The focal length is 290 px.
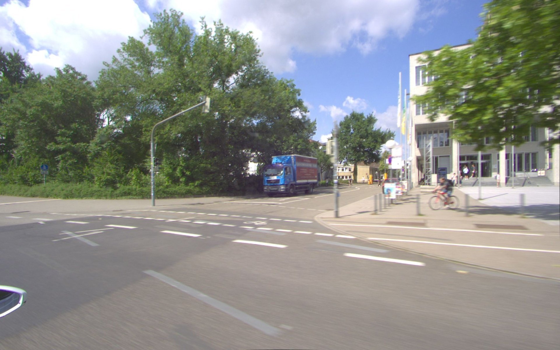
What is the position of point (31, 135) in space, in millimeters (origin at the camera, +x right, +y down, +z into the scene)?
(-27469, -4799, 31554)

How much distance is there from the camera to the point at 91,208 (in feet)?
55.9

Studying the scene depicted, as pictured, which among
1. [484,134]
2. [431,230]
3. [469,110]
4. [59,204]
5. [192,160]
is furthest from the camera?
[192,160]

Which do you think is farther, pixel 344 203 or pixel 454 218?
pixel 344 203

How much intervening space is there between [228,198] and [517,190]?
3097 cm

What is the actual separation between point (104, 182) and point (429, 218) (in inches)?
968

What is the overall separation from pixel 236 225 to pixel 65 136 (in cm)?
2698

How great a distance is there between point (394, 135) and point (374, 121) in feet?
24.8

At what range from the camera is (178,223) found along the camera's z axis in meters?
10.3

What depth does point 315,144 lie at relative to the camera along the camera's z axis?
50541 millimetres

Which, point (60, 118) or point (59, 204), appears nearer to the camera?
point (59, 204)

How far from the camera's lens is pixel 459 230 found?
854 centimetres

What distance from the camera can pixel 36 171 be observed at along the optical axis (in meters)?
30.3

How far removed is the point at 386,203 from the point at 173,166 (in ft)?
60.3

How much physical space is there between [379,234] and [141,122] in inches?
1114

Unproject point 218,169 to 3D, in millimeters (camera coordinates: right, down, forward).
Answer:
(-5880, -961, 27454)

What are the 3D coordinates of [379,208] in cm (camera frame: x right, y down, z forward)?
(526, 145, 1527)

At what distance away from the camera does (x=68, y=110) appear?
2993cm

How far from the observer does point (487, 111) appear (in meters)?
9.64

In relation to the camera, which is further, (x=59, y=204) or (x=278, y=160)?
(x=278, y=160)

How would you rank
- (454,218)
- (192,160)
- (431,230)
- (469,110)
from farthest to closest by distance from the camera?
1. (192,160)
2. (454,218)
3. (469,110)
4. (431,230)

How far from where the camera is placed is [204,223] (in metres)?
10.4

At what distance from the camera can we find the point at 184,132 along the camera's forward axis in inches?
1098
